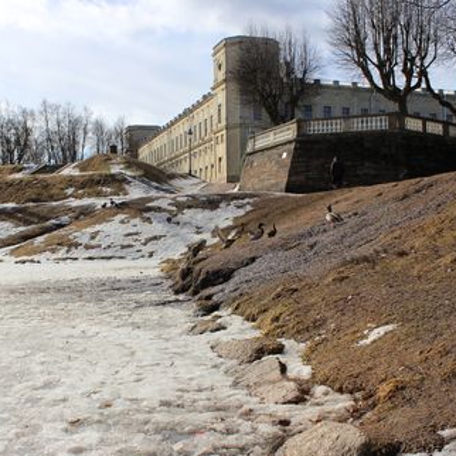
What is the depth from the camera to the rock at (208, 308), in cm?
978.9
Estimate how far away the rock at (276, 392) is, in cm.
503.1
